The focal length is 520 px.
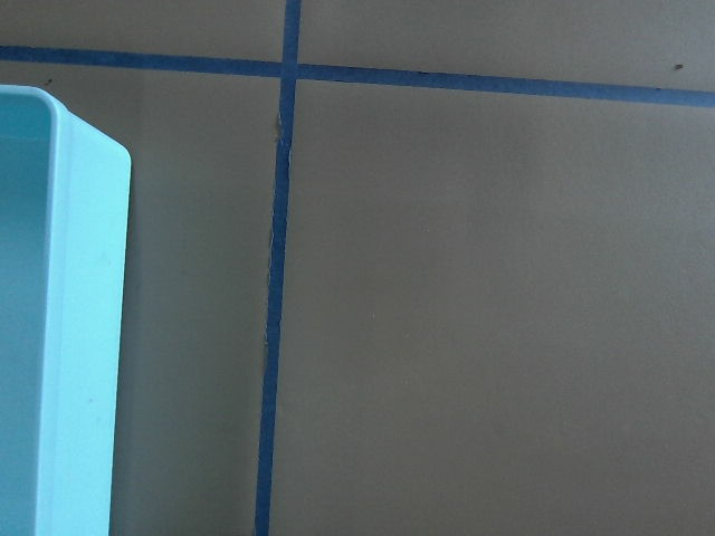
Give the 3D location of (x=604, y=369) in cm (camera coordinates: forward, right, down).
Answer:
(36.0, 17.1, 7.2)

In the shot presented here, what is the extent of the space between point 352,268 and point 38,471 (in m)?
0.21

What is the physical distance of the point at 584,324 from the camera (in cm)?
35.8

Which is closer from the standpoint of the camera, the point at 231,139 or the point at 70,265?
the point at 70,265

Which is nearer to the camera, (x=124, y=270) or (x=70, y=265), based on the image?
(x=70, y=265)

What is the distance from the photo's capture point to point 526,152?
0.35 meters

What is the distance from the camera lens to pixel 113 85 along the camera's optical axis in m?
0.35

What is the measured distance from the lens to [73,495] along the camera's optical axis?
28.8 cm

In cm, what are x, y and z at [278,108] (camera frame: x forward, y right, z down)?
(34.9, -5.4, -10.7)

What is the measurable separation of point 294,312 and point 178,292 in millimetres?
81

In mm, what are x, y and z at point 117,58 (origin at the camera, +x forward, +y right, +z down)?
(347, -162, -140)

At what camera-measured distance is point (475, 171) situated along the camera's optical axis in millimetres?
352

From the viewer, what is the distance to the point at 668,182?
0.35 meters

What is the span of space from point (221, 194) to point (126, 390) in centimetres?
15.0

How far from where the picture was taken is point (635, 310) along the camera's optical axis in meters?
0.36

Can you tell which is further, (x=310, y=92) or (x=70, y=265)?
(x=310, y=92)

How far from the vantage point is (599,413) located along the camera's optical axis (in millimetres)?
361

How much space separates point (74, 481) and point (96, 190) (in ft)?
0.54

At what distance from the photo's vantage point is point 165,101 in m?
0.35

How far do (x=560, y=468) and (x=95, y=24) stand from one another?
1.447ft

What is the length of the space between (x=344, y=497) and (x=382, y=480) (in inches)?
1.15
